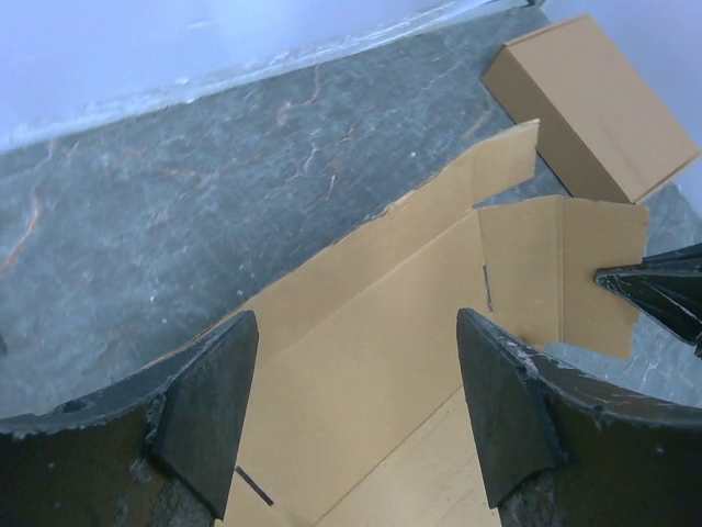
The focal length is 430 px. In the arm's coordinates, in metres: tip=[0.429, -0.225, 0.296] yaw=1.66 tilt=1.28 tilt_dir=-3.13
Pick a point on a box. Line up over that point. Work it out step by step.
Box: pixel (357, 439)
Going straight down, the gripper lands at: (283, 393)
Gap right in the picture ≈ 0.063 m
Gap up in the picture ≈ -0.041 m
Picture right, in the arm's axes = (cos(yaw), sin(yaw)) = (cos(1.66), sin(1.66)) = (-0.089, 0.996)
Picture up, in the arm's axes = (-sin(yaw), cos(yaw)) = (-0.996, -0.089)
Move = gap right × picture right + gap up × picture up = 0.063 × (-0.089, 0.996) + (-0.041) × (-0.996, -0.089) = (0.035, 0.066) m
Target = tip + move = (0.429, -0.225) + (0.035, 0.066) = (0.464, -0.159) m
Length of the move = √(0.035² + 0.066²) = 0.075 m
Lined up already (within 0.02 m)? 0.075 ≥ 0.02, so no
